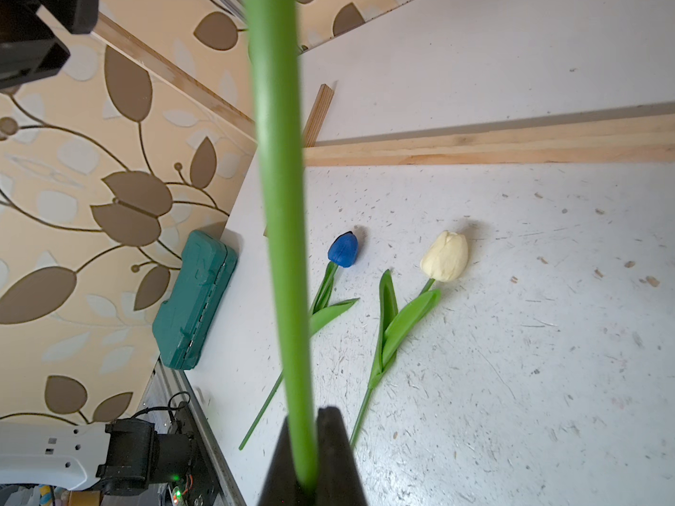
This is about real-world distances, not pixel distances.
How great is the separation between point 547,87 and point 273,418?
1.476 feet

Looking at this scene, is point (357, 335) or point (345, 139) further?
point (345, 139)

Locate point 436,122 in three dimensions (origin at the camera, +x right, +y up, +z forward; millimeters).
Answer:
(112, 140, 380)

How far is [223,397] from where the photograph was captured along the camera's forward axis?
510 mm

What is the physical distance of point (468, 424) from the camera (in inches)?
10.42

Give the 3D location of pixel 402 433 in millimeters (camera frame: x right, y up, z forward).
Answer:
(57, -151, 297)

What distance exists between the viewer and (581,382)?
22.9 centimetres

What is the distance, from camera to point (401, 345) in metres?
0.324

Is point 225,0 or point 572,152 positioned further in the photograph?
point 225,0

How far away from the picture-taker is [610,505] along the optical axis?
204 mm

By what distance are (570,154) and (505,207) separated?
0.187ft

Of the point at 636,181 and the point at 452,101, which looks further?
the point at 452,101

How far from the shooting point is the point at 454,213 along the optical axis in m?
0.329

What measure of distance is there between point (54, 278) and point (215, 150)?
0.416m

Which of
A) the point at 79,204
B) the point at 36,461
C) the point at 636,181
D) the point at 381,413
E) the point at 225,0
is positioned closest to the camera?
the point at 636,181

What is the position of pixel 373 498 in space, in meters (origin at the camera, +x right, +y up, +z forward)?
(0.031, -0.208, 0.297)

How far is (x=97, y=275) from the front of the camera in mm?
632

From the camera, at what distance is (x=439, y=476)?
26.7 centimetres

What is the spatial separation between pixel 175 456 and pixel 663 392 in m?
0.557

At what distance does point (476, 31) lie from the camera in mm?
382

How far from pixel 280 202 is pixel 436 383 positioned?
285 mm

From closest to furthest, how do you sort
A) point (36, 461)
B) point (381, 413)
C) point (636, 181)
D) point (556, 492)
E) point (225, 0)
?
1. point (556, 492)
2. point (636, 181)
3. point (381, 413)
4. point (36, 461)
5. point (225, 0)

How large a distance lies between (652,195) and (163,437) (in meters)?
0.625
